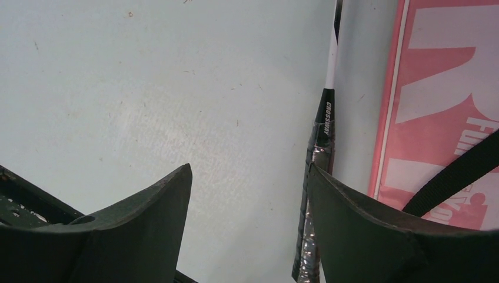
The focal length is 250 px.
[INFO] distance camera to the black strap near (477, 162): 183 mm
[INFO] the black strap L/R of the fingertips: right
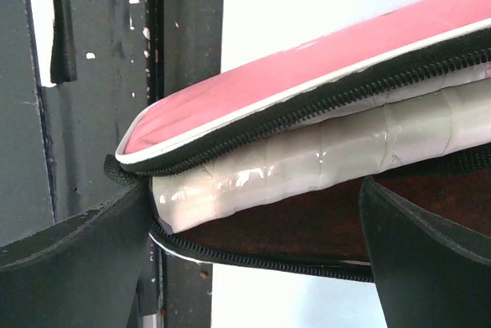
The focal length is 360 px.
[INFO] distance camera to the white tube near (412, 130): 125 mm
[INFO] the white tube near (412, 130) L/R of the fingertips: right
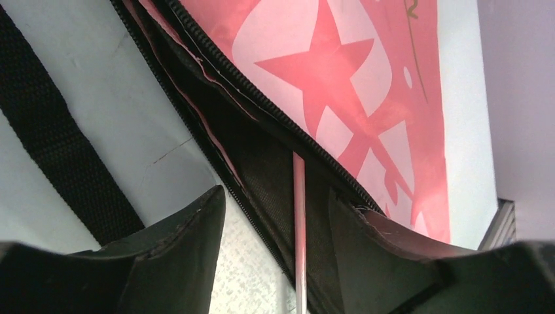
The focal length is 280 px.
[INFO] distance camera to the pink cover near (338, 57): 196 mm
[INFO] the pink cover L/R of the fingertips: right
